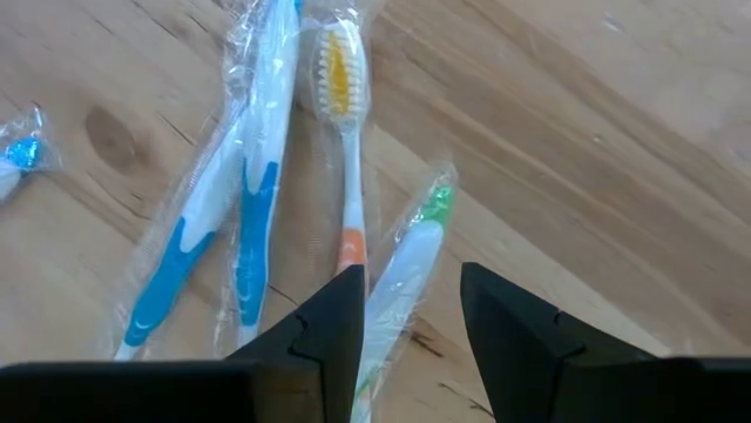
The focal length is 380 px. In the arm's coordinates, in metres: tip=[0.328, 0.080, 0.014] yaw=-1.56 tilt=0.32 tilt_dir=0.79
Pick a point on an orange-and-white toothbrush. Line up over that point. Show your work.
Orange-and-white toothbrush: pixel (340, 74)
Going straight down, the gripper lands at: (428, 257)
Error right in the picture ≈ -0.028 m
Error up in the picture ≈ 0.060 m
Picture right, in the arm's axes = (cos(yaw), sin(yaw)) = (cos(-1.56), sin(-1.56)) = (0.011, -1.000)
Picture up, in the arm's axes = (-sin(yaw), cos(yaw)) = (1.000, 0.011)
Move = error right × picture right + error up × picture up = -0.028 × (0.011, -1.000) + 0.060 × (1.000, 0.011) = (0.060, 0.029) m
New position = tip + move = (0.328, 0.080) + (0.060, 0.029) = (0.388, 0.109) m
Distance to move = √(0.060² + 0.029²) = 0.067 m
Lined up before the move (within 0.02 m)? 0.067 ≥ 0.02, so no
